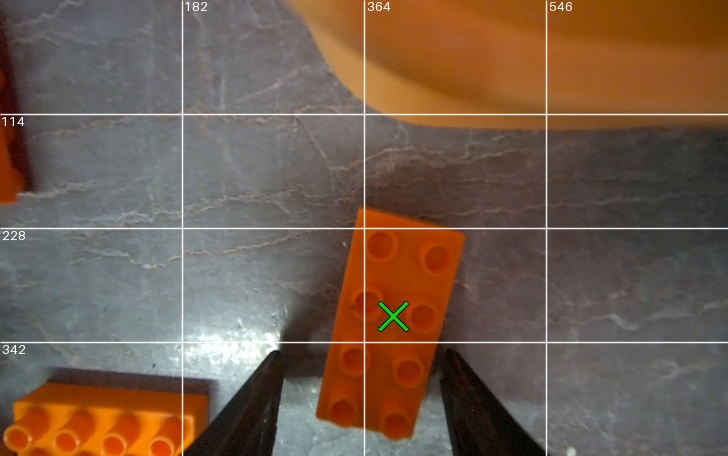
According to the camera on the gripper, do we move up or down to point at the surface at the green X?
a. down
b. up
b. up
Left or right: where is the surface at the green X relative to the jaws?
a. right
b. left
a. right
